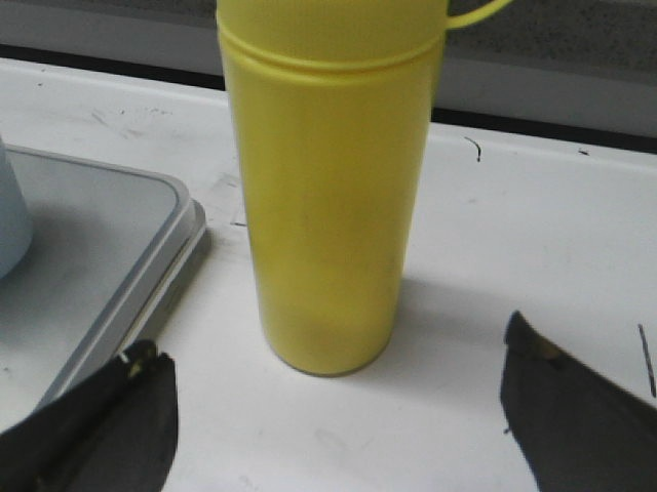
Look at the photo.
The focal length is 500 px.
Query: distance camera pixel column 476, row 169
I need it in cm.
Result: Roughly 32 centimetres from the viewpoint.
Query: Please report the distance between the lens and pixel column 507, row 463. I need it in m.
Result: Maybe 0.20 metres.
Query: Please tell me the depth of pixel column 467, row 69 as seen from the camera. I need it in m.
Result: Pixel column 467, row 69 sits about 0.34 metres away.
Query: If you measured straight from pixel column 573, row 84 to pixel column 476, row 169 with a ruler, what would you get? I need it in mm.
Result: Looks like 82 millimetres.
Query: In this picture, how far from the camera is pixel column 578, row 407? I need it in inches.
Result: 3 inches from the camera.
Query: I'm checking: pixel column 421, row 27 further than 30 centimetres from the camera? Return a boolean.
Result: false
